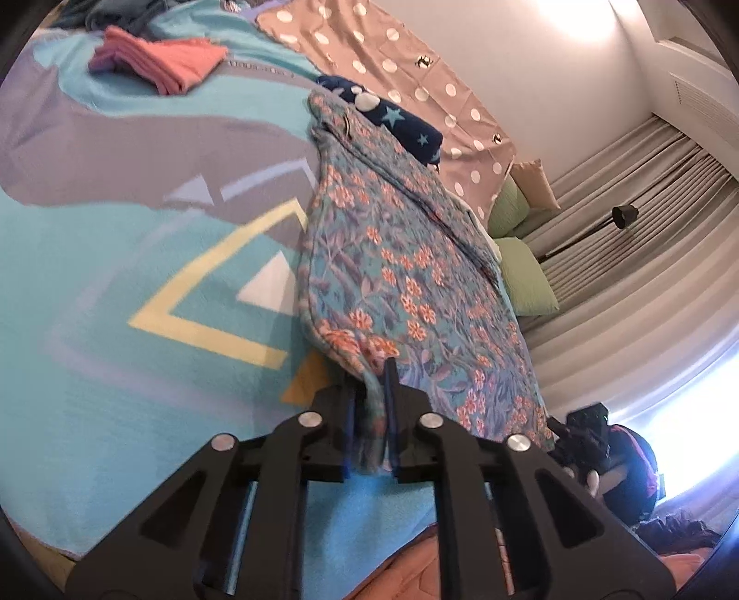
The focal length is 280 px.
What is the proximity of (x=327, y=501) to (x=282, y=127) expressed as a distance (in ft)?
1.067

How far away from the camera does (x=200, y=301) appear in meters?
0.115

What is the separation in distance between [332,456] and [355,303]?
105mm

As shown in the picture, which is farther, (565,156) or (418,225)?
(565,156)

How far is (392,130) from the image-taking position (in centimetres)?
59.0

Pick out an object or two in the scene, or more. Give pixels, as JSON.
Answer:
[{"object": "salmon quilted cover", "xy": [416, 577]}]

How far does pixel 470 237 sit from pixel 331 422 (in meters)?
0.520

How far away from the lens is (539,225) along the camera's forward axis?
5.401 ft

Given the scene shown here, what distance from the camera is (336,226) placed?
0.202 metres

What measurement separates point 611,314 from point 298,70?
1.736 m

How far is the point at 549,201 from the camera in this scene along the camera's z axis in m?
1.507

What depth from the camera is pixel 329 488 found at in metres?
0.111

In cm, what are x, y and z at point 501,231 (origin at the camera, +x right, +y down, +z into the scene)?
(83.6, -39.2, 164.1)

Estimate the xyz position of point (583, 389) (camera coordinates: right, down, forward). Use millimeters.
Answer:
(1106, 501, 1098)

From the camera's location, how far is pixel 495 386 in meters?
0.224

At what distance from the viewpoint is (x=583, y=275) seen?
1.276m

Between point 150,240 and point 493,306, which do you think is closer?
point 150,240

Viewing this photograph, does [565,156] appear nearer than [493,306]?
No
